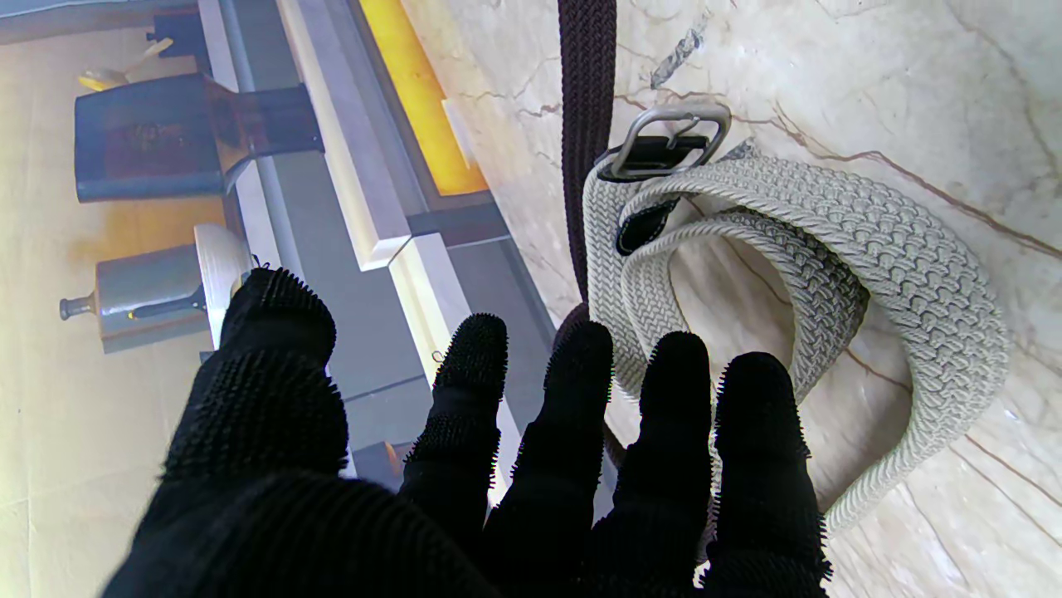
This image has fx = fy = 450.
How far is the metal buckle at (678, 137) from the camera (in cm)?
19.2
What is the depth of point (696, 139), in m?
0.194
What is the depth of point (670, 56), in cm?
20.6
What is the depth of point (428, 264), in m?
0.518
